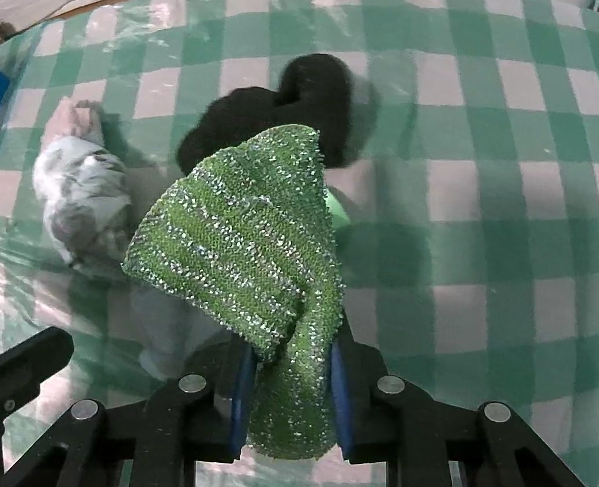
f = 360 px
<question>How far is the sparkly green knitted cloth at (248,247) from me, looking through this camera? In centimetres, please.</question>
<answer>9.5 cm.</answer>
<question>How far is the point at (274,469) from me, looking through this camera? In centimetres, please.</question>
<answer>16.0 cm.</answer>
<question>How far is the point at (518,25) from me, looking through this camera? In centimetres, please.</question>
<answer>17.5 cm.</answer>
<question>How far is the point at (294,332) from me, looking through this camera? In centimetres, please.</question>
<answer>9.7 cm.</answer>
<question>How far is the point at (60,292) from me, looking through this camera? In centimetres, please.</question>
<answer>18.9 cm.</answer>
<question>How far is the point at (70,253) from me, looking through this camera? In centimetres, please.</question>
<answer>15.6 cm.</answer>
